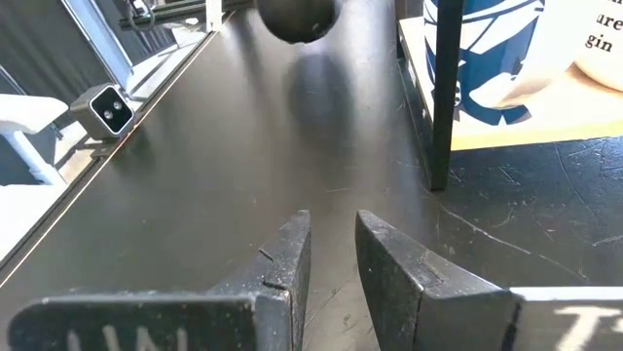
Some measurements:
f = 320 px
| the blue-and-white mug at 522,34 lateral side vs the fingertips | Right |
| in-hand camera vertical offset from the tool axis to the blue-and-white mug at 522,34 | Up 6.6 cm |
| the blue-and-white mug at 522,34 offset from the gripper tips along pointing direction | 5.6 cm |
